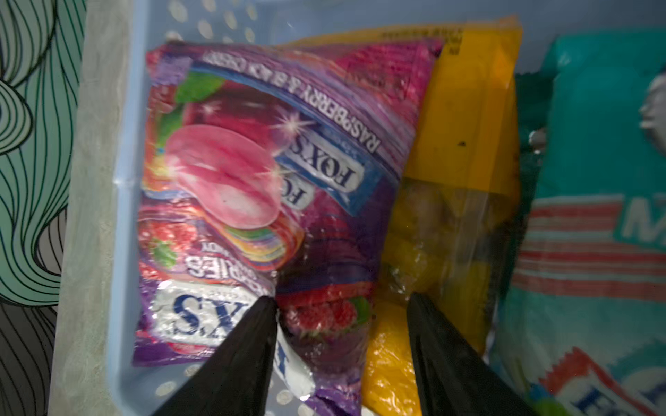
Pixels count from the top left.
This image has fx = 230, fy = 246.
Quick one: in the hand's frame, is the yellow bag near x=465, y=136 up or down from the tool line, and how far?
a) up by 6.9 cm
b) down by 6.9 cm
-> a
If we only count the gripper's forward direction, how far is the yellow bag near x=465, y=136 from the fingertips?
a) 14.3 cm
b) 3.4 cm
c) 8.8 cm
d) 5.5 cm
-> b
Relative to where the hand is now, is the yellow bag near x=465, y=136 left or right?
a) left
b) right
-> b
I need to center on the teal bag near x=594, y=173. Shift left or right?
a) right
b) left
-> a
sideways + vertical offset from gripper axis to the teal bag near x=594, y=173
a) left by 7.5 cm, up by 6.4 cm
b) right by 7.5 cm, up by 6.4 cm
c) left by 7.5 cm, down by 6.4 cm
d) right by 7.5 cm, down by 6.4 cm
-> b
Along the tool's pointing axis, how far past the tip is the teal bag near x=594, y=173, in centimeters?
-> 0.7 cm.
